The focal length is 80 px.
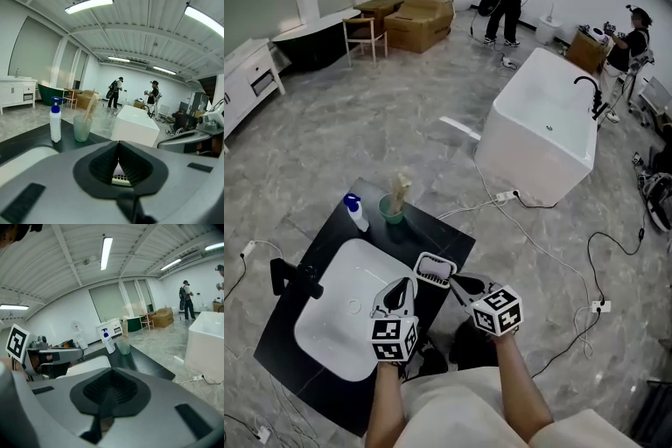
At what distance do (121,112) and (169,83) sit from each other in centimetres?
407.1

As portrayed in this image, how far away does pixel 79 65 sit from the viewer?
3.31 m

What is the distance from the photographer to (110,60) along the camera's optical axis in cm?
409.5

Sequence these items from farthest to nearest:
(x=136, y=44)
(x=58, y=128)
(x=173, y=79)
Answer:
(x=173, y=79) > (x=136, y=44) > (x=58, y=128)

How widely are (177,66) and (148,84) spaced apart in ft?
5.98

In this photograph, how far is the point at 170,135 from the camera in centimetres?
215.5

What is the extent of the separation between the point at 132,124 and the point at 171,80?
441.6 cm

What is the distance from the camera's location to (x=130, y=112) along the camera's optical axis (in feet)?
5.38

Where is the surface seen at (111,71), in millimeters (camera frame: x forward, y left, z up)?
(4320, 51, 2464)

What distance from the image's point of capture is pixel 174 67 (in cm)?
244.6

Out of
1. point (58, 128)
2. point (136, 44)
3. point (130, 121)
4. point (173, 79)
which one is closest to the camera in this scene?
point (58, 128)

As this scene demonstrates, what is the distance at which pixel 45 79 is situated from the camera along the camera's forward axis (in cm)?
213.5

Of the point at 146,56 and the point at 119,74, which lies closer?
the point at 146,56

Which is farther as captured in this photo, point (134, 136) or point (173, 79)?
point (173, 79)

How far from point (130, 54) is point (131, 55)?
0.09 meters

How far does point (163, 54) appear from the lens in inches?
84.72

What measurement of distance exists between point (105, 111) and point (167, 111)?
2.82m

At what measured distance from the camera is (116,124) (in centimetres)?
126.9

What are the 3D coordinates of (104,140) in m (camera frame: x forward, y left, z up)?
(0.360, 0.034, -0.136)

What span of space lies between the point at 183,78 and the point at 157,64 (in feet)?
6.23

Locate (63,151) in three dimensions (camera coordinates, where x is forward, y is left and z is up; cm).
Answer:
(24.3, 16.9, -14.1)

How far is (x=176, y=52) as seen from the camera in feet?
5.52

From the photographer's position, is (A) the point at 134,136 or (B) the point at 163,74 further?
(B) the point at 163,74
